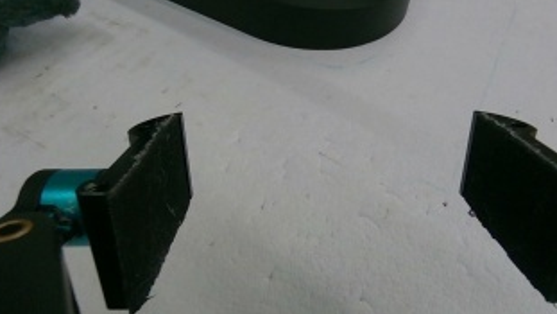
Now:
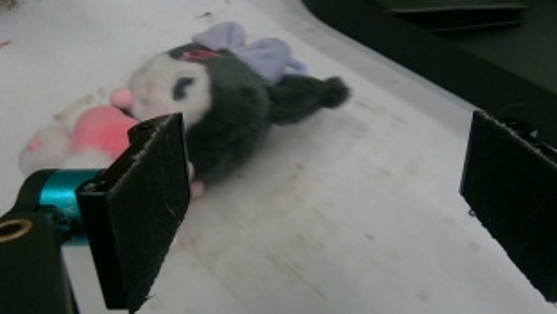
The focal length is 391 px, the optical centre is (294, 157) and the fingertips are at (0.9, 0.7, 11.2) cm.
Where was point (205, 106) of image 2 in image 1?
out of view
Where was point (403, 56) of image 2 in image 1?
out of view
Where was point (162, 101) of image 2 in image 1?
out of view
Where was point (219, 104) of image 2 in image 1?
out of view
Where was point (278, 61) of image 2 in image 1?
out of view
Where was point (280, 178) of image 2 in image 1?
[26, 76]
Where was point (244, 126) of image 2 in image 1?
out of view
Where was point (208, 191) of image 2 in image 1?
out of view
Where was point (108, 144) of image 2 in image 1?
out of view
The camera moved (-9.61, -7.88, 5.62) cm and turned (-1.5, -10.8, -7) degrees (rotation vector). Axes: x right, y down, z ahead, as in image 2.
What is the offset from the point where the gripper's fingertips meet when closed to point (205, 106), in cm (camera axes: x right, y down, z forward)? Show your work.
Same point in image 1: out of view, so can't triangulate
Depth by eye ≈ 15.3 cm
Right of the camera = (x - centre x) × depth / focal length = (205 - 294) × 15.3 / 391 = -3.5 cm
Down from the camera = (y - centre y) × depth / focal length = (106 - 157) × 15.3 / 391 = -2.0 cm
Offset = (right, down, depth) - fingertips = (-3.5, -2.0, 15.3) - (0.9, 0.7, 11.2) = (-4.4, -2.7, 4.1) cm
Between the fingers? no
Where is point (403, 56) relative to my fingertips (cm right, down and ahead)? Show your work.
Same point in image 1: out of view, so can't triangulate
Depth by eye ≈ 23.2 cm
Right of the camera = (x - centre x) × depth / focal length = (403 - 294) × 23.2 / 391 = 6.5 cm
Down from the camera = (y - centre y) × depth / focal length = (56 - 157) × 23.2 / 391 = -6.0 cm
Offset = (right, down, depth) - fingertips = (6.5, -6.0, 23.2) - (0.9, 0.7, 11.2) = (5.6, -6.7, 12.0) cm
Between the fingers? no
